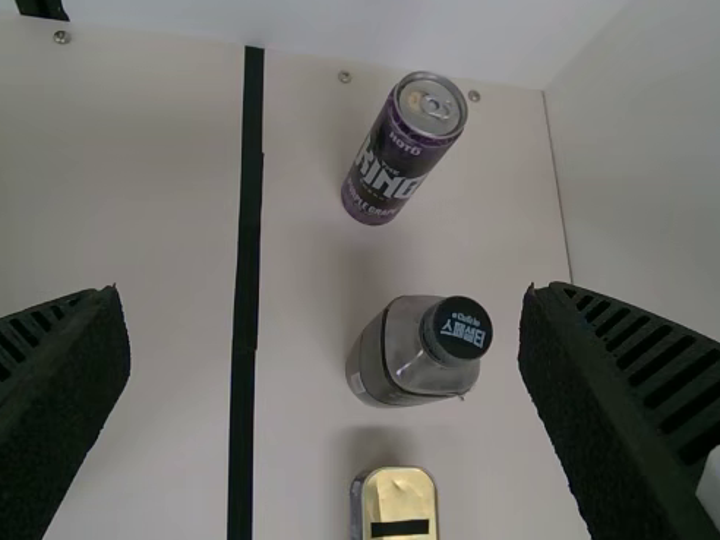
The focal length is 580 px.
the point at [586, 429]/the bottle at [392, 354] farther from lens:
The bottle at [392, 354]
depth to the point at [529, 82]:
24.4 inches
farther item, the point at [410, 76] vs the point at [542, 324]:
The point at [410, 76]
